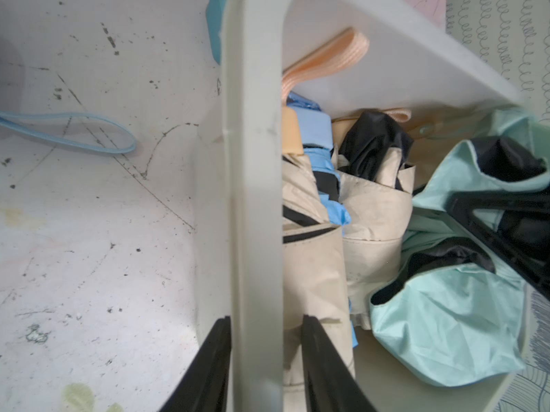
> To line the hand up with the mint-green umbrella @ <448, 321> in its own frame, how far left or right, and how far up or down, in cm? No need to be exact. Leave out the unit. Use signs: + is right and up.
[+13, -6]
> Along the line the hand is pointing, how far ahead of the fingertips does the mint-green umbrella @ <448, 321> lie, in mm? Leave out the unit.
46
